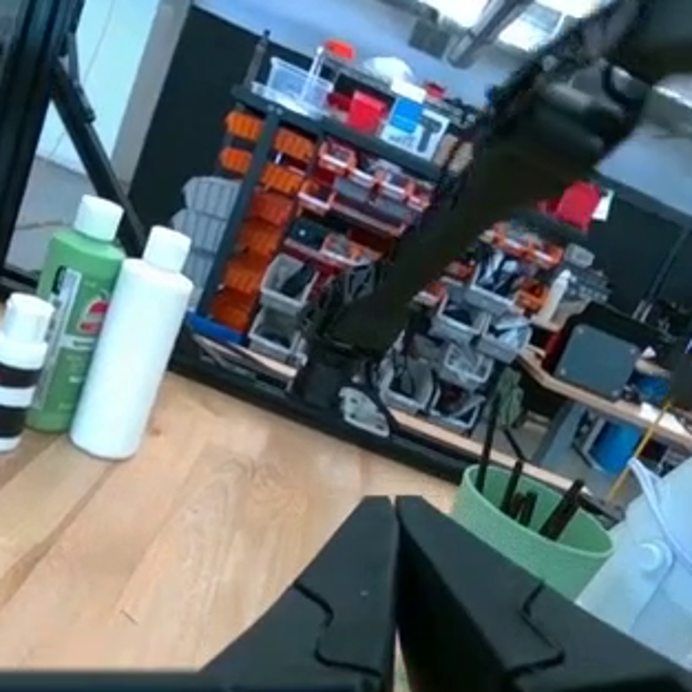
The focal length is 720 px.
### Can the hand, opened 3 centimetres, get around the white bottle at column 142, row 328? Return a boolean.
False

### Estimate the actual length of the white bottle at column 142, row 328. Give it in centimeters.
16.5

### distance from camera to the white bottle at column 142, row 328? Give it in centimeters.
47.9

